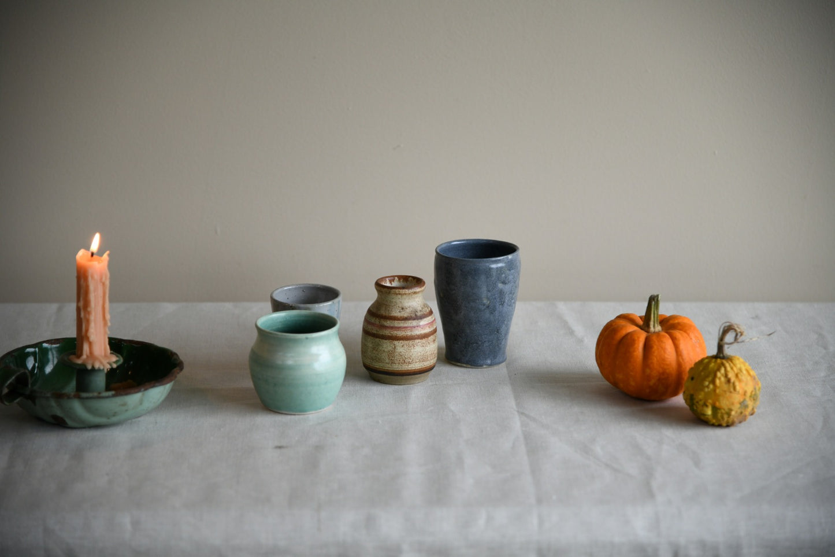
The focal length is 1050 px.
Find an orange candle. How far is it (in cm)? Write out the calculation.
Position in the image: (92, 309)
Endpoints: (93, 368), (97, 232)
Span in the image = sqrt((97 - 93)^2 + (368 - 232)^2) = 136 px
Real span ≈ 10.6 cm
Depth = focal length * real span / span in the image = 1050 * 10.6 / 136 = 81.8 cm
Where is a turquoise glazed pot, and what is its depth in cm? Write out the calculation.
Position in the image: (297, 361)
Endpoints: (296, 413), (298, 309)
Span in the image = sqrt((298 - 296)^2 + (413 - 309)^2) = 104 px
Real span ≈ 8.5 cm
Depth = focal length * real span / span in the image = 1050 * 8.5 / 104 = 85.8 cm
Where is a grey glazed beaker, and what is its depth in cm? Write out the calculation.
Position in the image: (477, 299)
Endpoints: (475, 366), (478, 239)
Span in the image = sqrt((478 - 475)^2 + (366 - 239)^2) = 127 px
Real span ≈ 11.6 cm
Depth = focal length * real span / span in the image = 1050 * 11.6 / 127 = 95.9 cm
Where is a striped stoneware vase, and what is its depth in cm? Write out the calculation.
Position in the image: (399, 332)
Endpoints: (399, 384), (400, 275)
Span in the image = sqrt((400 - 399)^2 + (384 - 275)^2) = 109 px
Real span ≈ 9.5 cm
Depth = focal length * real span / span in the image = 1050 * 9.5 / 109 = 91.5 cm
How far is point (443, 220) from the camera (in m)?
1.26
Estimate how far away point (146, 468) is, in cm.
78.8
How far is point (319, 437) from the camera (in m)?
0.84
